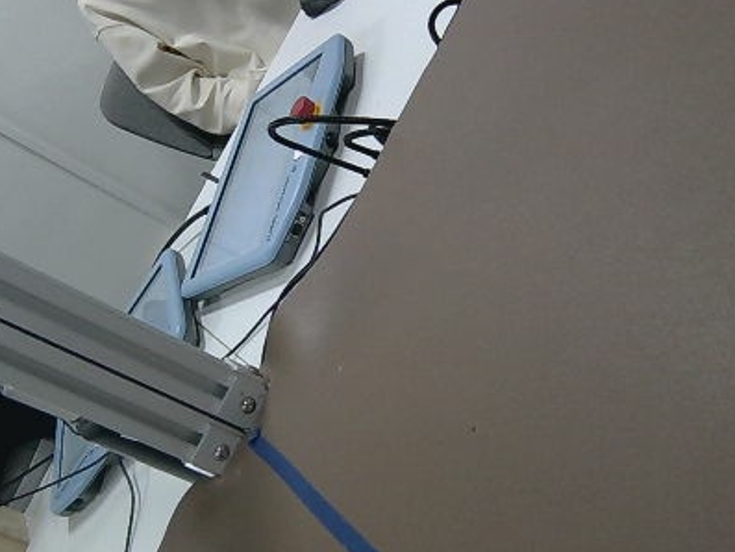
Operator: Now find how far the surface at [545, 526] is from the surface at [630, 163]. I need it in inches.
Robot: Approximately 6.2 in.
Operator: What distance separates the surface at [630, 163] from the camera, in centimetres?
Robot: Depth: 37.6 cm.
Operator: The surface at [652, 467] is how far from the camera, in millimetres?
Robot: Its depth is about 298 mm.
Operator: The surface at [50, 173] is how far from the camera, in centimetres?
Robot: Close to 234.7 cm.
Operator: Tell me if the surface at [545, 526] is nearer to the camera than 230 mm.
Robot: No.
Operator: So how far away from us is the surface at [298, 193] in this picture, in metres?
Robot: Maybe 0.865 m.
